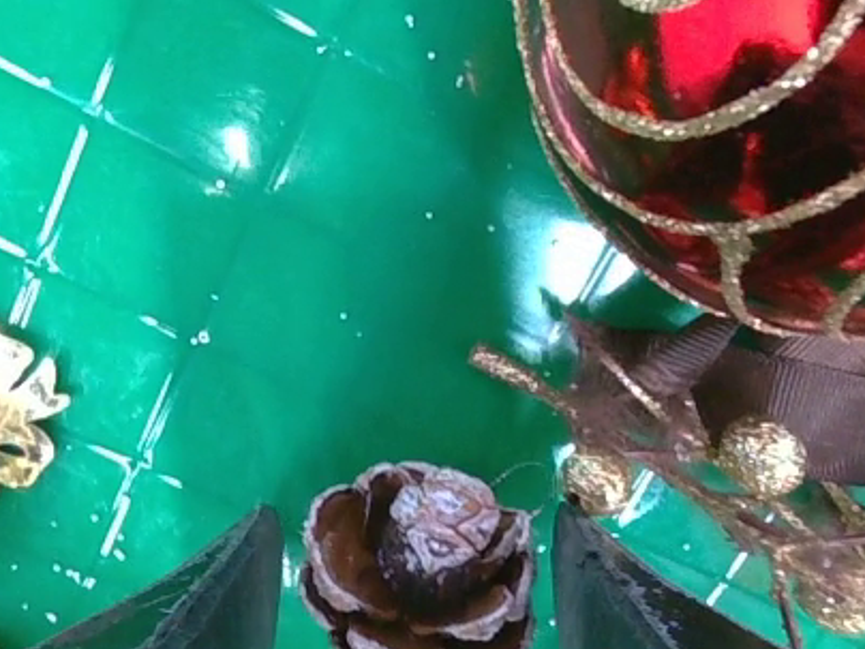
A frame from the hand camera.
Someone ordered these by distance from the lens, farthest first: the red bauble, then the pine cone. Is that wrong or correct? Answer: wrong
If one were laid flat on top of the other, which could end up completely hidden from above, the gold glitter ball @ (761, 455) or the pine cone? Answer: the gold glitter ball
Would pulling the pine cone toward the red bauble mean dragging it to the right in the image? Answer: yes
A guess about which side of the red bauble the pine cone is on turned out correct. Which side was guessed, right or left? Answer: left
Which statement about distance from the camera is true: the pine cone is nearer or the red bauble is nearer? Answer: the red bauble is nearer
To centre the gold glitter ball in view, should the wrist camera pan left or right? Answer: right
